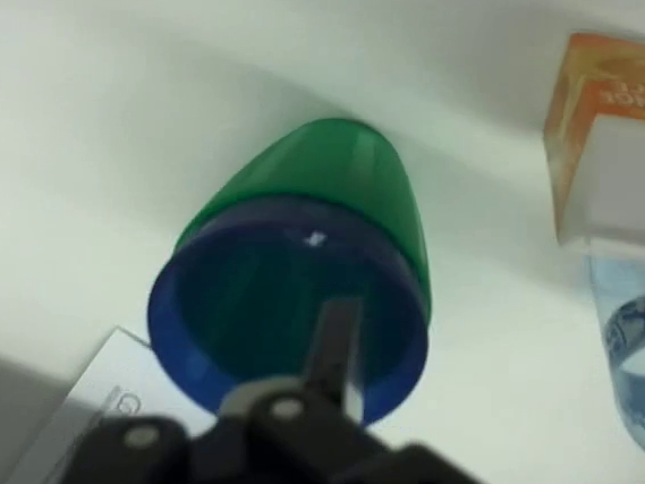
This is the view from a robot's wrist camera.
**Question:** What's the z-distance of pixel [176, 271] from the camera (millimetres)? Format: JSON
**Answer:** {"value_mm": 232}

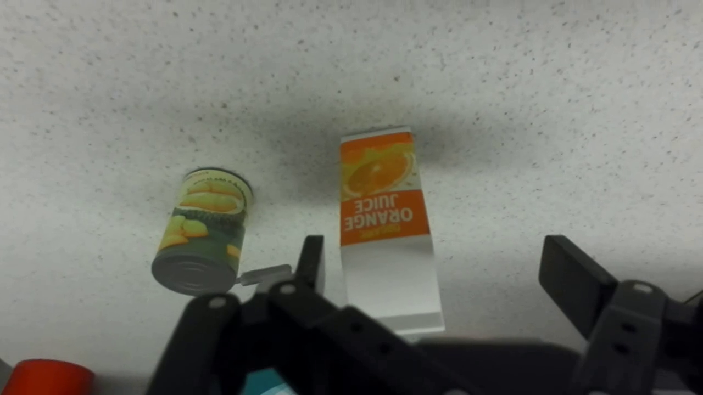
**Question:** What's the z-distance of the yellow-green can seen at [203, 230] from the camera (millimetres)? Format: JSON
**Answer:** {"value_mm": 208}

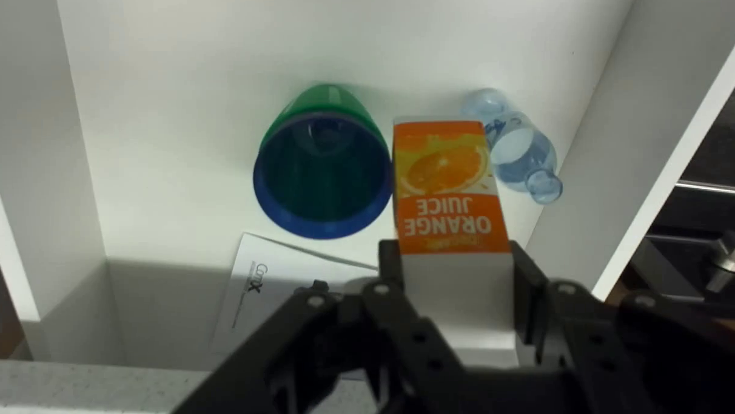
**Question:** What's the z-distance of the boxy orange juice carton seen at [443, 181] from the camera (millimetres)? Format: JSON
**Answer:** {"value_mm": 174}

